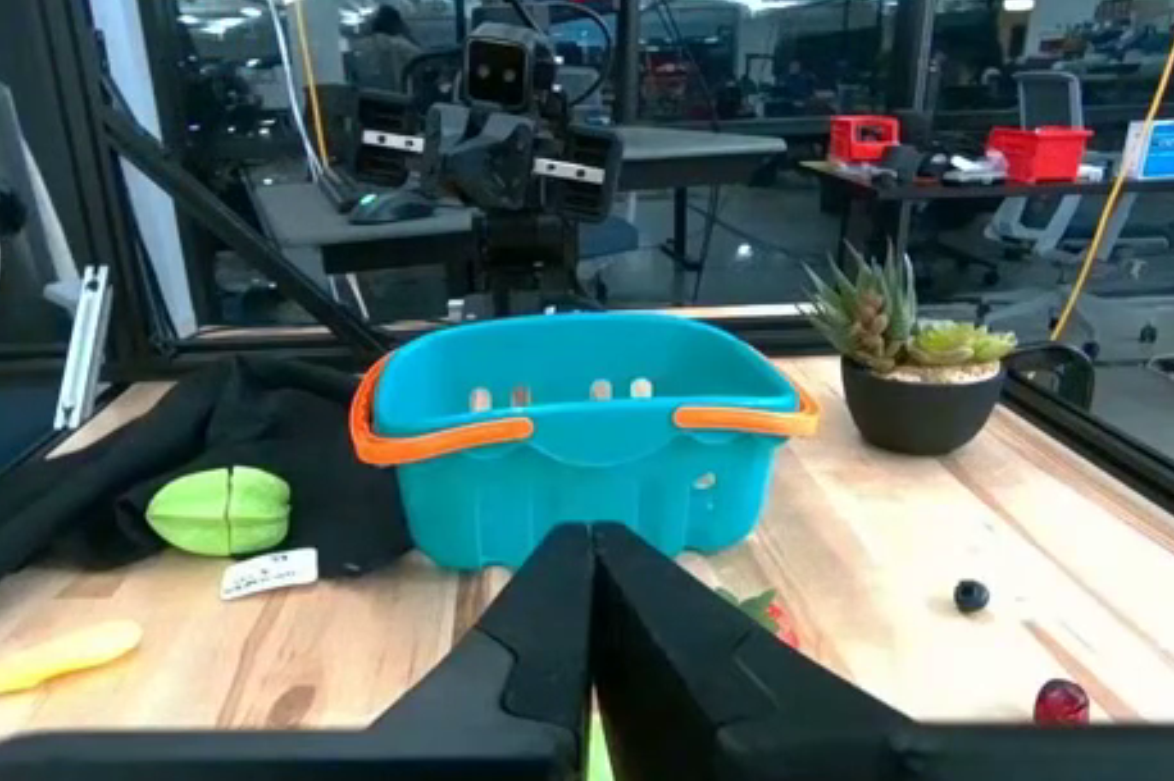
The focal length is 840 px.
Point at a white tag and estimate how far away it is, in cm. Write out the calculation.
Position in the image: (288, 567)
Edges: (221, 582), (316, 562)
Span in pixels = √((316 − 221)² + (582 − 562)²) = 97 px
Real span ≈ 5.0 cm
Distance = focal length × real span ÷ span in pixels = 840 × 5.0 ÷ 97 = 43.3 cm
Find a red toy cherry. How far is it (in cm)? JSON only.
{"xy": [1062, 702], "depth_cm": 31.5}
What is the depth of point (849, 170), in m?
2.70
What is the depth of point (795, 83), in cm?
351.7
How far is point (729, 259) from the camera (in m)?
3.42
